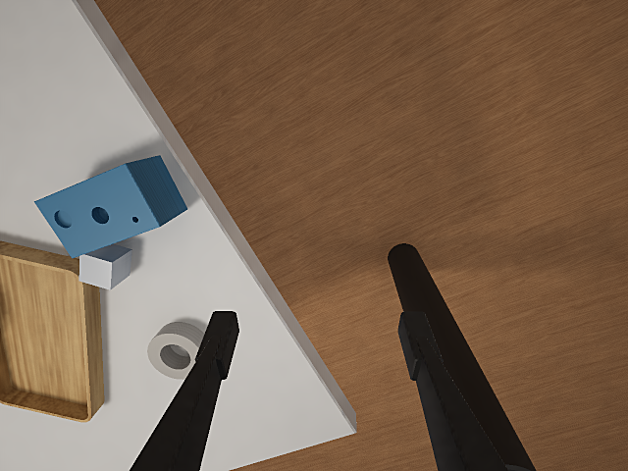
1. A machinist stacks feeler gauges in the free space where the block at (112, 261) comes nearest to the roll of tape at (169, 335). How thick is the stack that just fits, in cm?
6.3 cm
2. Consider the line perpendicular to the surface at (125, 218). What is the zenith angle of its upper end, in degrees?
0°
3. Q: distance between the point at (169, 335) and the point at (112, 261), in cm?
9.0 cm
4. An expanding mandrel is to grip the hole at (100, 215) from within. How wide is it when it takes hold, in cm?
1.4 cm
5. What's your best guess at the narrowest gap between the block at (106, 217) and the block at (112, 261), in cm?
0.6 cm
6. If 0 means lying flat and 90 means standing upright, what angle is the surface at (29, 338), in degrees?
0°
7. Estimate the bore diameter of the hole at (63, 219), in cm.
1.4 cm
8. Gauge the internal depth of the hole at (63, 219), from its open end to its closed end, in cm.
0.4 cm
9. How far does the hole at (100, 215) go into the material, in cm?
0.8 cm
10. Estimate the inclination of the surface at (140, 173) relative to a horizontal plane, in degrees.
90°
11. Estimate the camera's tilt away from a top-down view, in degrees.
21°
